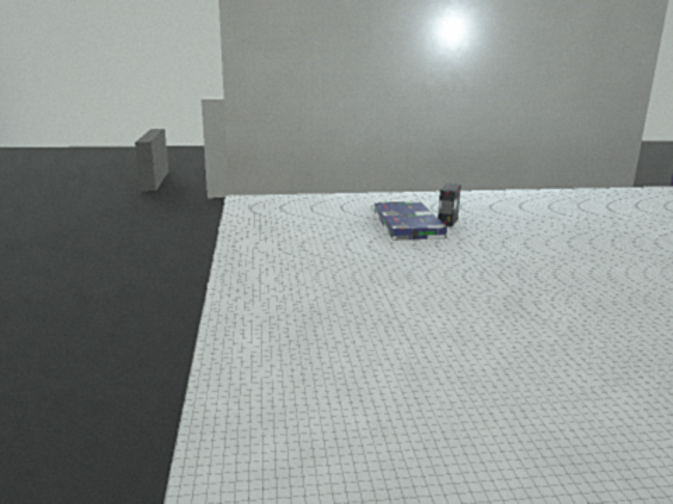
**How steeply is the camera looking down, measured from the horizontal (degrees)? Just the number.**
20

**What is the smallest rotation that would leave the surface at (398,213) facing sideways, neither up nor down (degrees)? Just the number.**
90

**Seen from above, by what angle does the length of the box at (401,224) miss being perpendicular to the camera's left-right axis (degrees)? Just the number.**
7

